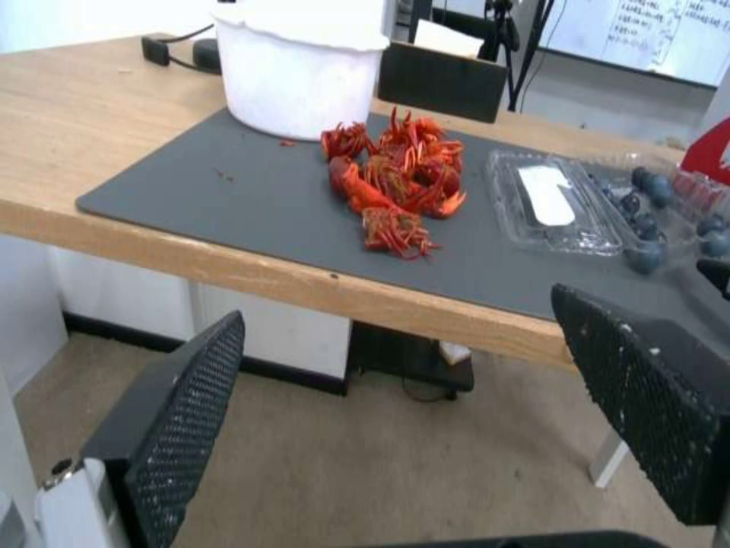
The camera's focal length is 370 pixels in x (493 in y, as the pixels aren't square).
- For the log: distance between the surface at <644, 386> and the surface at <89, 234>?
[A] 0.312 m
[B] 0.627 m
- [A] 0.312 m
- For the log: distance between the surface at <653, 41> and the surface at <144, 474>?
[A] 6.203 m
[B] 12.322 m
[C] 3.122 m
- [C] 3.122 m
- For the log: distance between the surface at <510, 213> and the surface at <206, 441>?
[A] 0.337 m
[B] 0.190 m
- [A] 0.337 m
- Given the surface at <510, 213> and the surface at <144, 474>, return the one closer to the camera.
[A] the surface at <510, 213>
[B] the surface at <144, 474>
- [B] the surface at <144, 474>
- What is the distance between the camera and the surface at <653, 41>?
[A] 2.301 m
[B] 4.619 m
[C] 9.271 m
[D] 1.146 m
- [A] 2.301 m
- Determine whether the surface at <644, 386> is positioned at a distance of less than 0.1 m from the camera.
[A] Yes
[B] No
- [A] Yes
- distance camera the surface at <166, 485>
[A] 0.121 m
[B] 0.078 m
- [B] 0.078 m
